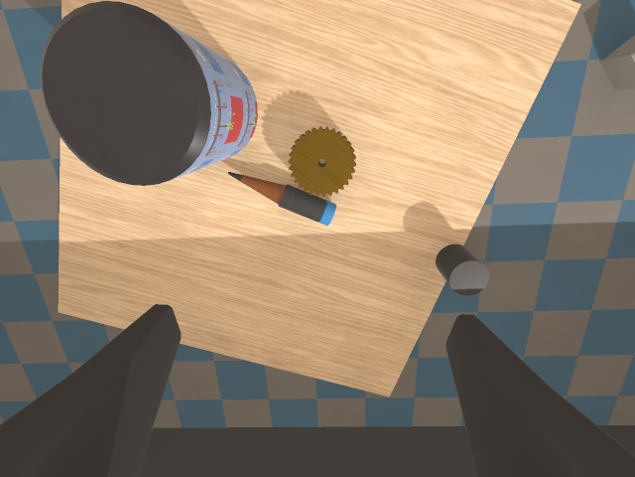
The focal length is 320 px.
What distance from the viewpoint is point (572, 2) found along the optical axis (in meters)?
0.211

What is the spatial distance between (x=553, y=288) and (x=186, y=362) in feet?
1.157

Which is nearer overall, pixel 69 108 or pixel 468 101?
pixel 69 108

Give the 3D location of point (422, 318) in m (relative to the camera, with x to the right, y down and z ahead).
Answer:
(0.097, 0.074, 0.298)

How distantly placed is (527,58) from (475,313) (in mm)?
207

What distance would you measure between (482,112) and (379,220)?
0.354ft

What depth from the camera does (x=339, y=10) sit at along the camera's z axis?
21.7 centimetres

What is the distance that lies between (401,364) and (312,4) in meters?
0.309

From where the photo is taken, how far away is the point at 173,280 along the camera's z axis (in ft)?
0.958

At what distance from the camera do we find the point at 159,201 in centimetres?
26.7

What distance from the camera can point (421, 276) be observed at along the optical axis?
283 mm

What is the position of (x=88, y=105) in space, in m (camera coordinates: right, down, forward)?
(-0.098, -0.057, 0.139)

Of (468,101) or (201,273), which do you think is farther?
(201,273)

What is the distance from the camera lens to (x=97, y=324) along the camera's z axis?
313 mm

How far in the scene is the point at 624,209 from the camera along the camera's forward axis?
0.849 feet

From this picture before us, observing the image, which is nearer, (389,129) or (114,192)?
(389,129)

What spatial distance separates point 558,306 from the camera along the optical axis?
0.954ft
